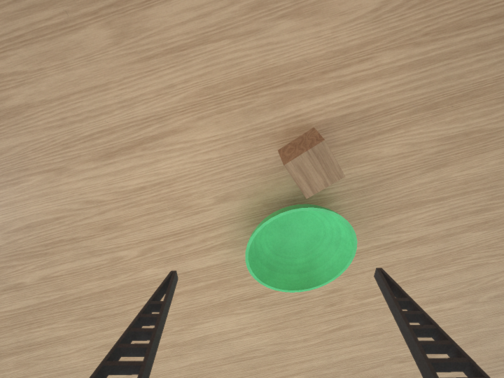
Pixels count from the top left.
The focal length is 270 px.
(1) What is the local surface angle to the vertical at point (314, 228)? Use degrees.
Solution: 90
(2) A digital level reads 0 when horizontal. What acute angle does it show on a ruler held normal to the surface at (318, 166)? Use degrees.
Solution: 90
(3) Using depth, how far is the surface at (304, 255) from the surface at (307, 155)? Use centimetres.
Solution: 14
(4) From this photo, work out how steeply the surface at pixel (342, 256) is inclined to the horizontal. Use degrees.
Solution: 66
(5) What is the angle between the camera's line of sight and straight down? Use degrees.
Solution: 30
